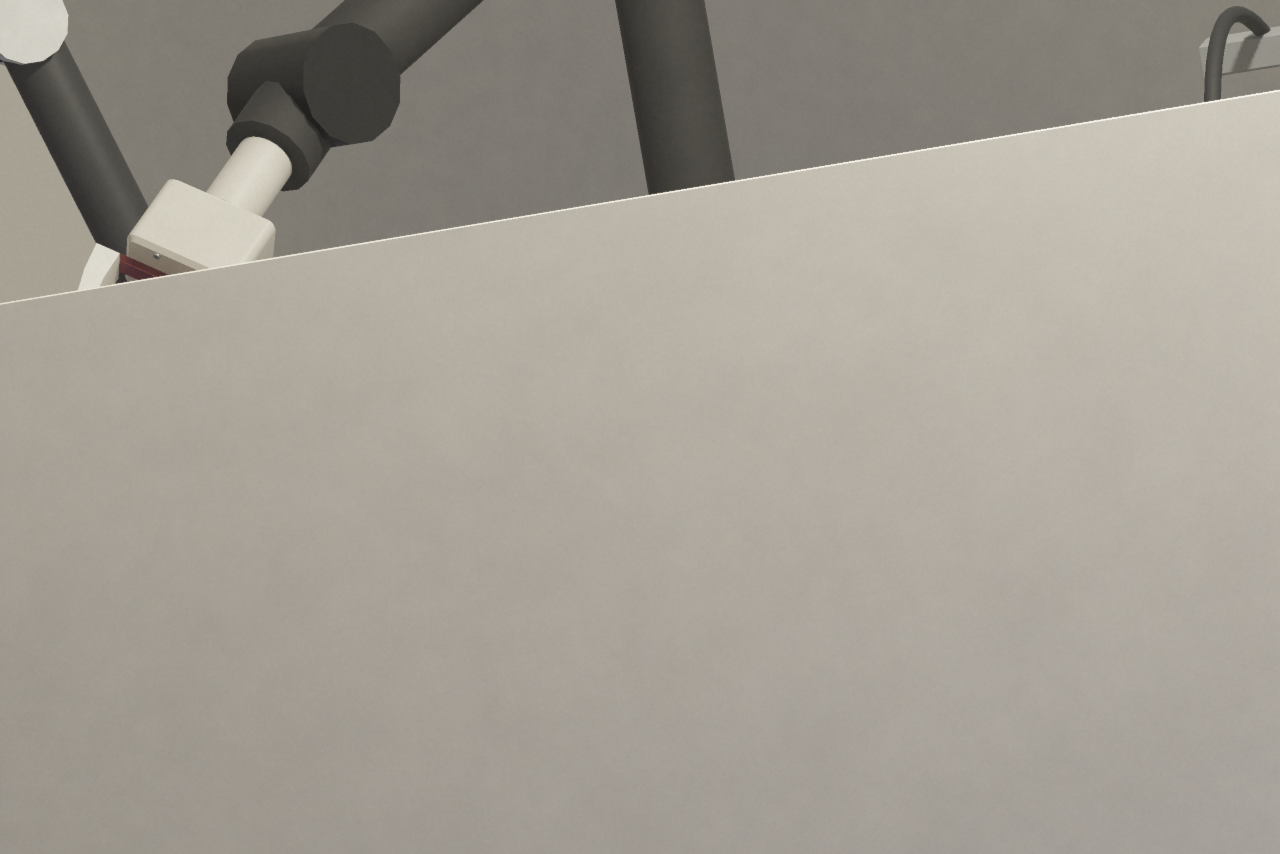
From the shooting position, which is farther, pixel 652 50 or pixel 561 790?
pixel 652 50

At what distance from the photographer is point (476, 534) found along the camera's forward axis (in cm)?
225.6

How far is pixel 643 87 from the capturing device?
2.962m

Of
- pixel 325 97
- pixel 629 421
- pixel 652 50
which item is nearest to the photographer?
pixel 629 421

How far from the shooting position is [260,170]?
9.023ft

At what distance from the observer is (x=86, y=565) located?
2266mm

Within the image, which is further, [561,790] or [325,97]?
[325,97]

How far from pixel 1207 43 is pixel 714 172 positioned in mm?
370

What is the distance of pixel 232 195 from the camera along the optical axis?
2.732m

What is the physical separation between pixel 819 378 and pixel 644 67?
29.94 inches

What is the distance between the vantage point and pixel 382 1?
2827 millimetres

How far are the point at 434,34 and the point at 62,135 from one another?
0.277m

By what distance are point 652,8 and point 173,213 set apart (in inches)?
17.05

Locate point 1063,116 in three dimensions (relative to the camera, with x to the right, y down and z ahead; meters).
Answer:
(0.701, -0.514, 6.674)

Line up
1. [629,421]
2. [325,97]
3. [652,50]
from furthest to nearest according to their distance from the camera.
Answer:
[652,50]
[325,97]
[629,421]

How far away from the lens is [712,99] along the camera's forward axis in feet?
9.731

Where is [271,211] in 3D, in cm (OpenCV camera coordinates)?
(-72.2, -42.2, 790.1)

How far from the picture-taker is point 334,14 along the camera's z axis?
9.280 feet

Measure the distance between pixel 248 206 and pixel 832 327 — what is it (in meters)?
0.629

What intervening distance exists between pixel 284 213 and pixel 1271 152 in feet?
18.902

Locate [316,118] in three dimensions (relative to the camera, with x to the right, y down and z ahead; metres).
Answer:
(-0.222, -0.212, 2.769)

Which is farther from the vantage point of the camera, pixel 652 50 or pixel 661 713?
pixel 652 50

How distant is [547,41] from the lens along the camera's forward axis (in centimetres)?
736.6
